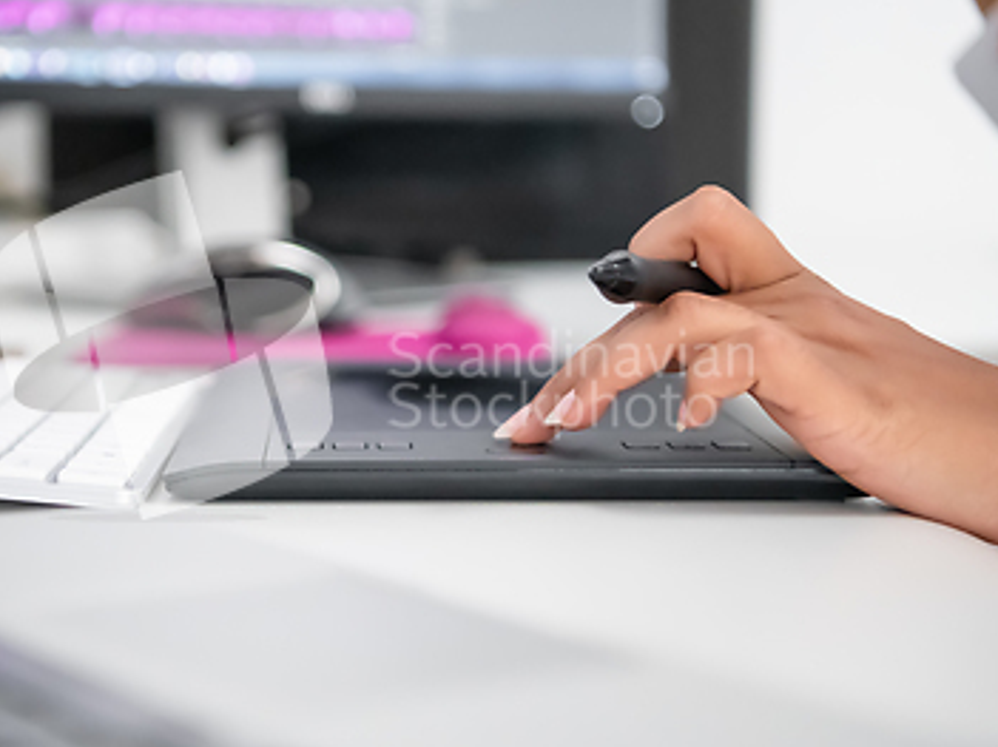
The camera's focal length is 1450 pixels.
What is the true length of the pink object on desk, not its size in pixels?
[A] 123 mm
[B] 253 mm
B
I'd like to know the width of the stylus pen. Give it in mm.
17 mm.
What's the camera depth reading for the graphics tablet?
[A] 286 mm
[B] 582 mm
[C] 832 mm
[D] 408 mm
B
